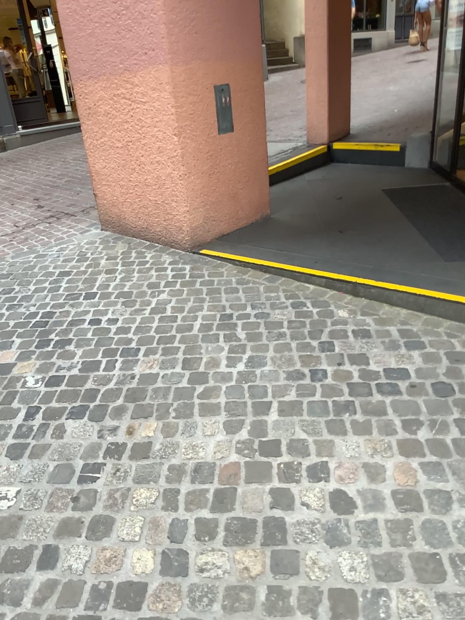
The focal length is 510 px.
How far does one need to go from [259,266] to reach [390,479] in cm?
171

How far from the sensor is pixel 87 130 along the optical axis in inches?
147

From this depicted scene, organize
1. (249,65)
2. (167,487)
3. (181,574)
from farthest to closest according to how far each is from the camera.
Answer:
(249,65), (167,487), (181,574)

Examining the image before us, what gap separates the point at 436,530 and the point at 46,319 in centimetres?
221

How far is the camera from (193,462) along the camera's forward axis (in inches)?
75.6

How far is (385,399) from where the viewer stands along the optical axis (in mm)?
2107

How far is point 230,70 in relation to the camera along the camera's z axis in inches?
136

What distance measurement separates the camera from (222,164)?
3.62 meters

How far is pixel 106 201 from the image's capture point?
12.8 feet

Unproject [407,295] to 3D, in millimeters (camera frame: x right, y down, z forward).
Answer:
(917, -41, 2689)

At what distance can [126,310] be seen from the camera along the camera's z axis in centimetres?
293

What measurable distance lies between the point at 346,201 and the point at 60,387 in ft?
9.67

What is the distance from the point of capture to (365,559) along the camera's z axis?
153 cm

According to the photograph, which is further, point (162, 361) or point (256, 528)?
point (162, 361)

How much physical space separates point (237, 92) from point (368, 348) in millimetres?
2102

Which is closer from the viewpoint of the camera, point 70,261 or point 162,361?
point 162,361

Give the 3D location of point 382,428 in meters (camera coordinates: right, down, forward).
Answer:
(0.58, 0.48, 1.97)

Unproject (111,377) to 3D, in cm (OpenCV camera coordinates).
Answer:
(-56, 35, 239)

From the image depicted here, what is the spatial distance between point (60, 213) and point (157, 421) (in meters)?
3.12

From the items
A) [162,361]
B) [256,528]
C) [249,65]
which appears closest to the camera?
[256,528]

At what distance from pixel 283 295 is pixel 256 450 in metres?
1.15

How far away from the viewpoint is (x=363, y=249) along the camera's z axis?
324cm
